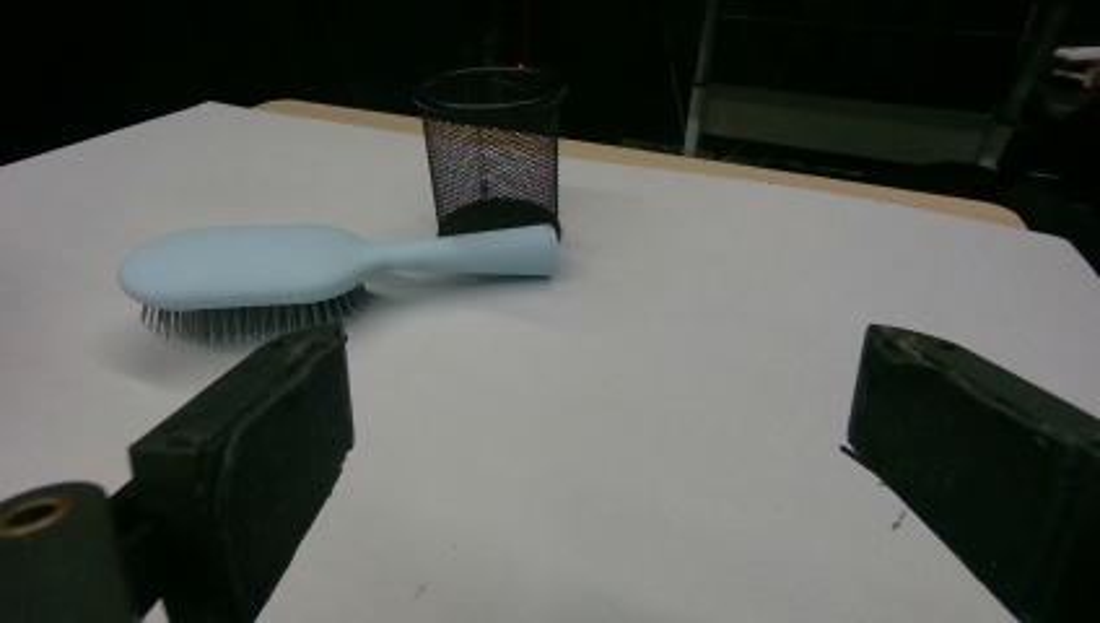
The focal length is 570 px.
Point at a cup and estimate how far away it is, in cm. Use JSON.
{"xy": [517, 164], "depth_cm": 32.1}
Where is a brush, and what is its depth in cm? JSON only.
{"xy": [232, 284], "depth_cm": 26.5}
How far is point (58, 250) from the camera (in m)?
0.367
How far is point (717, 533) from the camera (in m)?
0.206
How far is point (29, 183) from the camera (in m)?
0.451
